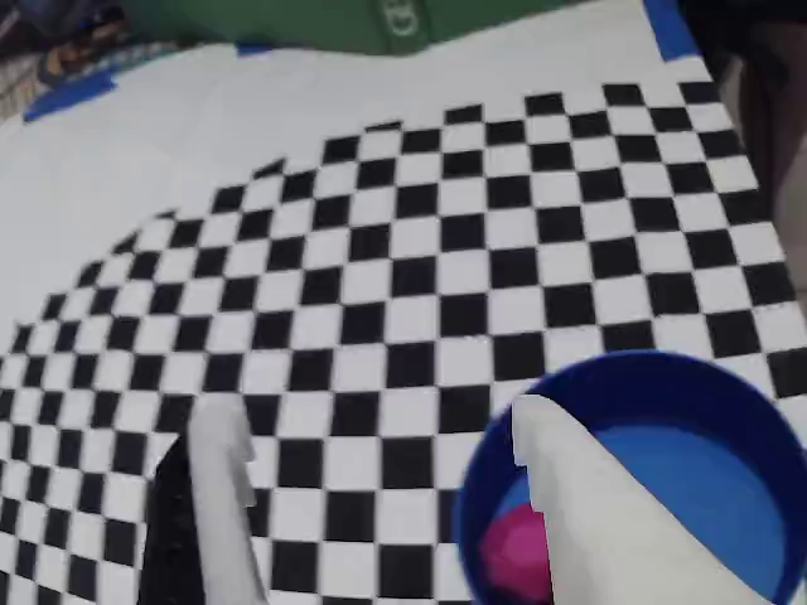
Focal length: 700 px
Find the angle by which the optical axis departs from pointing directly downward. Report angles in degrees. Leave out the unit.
38
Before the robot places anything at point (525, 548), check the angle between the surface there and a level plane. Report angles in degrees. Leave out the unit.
6
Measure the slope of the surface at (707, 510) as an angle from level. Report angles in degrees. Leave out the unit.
3
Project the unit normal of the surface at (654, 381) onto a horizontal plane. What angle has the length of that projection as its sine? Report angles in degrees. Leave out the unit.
90
